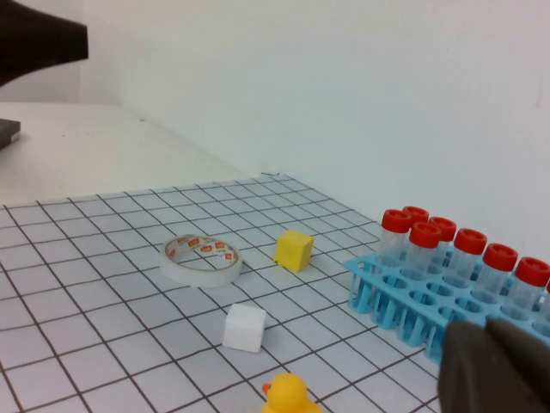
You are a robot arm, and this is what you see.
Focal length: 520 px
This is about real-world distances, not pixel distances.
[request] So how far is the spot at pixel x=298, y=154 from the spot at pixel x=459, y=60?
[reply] 33.2 centimeters
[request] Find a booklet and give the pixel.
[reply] booklet not found
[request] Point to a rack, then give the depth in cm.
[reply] x=387, y=297, 53.2 centimeters
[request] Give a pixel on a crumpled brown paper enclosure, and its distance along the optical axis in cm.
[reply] not in view
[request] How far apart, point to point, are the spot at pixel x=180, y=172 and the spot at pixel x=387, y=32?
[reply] 44.3 centimeters
